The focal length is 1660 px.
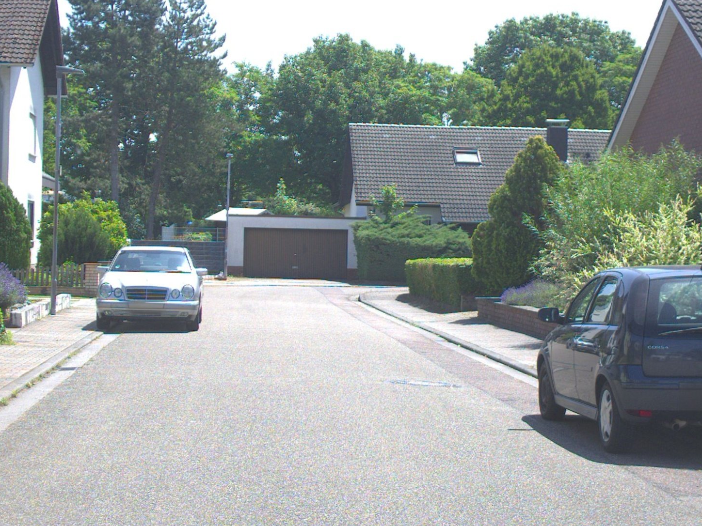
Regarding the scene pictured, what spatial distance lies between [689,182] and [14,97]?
25.5m

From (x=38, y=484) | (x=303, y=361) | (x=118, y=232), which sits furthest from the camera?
(x=118, y=232)

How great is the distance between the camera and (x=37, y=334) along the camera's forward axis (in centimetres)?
2462

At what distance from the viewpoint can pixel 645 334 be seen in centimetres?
1232

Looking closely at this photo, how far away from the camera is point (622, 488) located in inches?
416

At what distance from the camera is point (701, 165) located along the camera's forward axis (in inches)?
1063

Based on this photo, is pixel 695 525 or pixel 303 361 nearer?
pixel 695 525

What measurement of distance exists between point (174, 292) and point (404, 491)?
60.6ft

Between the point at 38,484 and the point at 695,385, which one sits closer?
the point at 38,484

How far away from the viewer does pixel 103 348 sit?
22.2 metres

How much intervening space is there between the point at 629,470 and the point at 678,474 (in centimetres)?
33

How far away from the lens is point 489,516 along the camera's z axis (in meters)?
9.21

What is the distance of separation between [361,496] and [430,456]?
1.96 m

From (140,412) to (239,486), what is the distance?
14.3 feet

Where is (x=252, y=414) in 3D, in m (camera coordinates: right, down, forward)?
(-0.85, 1.29, 14.20)

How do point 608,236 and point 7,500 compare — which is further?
point 608,236

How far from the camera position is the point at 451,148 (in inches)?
2910

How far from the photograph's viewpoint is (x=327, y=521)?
877cm

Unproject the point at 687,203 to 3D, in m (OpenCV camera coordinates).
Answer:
(5.11, -0.90, 25.32)

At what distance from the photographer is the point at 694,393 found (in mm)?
12264

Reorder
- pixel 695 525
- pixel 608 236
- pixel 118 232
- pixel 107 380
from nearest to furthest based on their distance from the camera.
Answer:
pixel 695 525 → pixel 107 380 → pixel 608 236 → pixel 118 232

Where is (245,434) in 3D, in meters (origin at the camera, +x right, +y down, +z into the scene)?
(-0.81, 1.31, 12.75)

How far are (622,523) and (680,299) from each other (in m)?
3.86
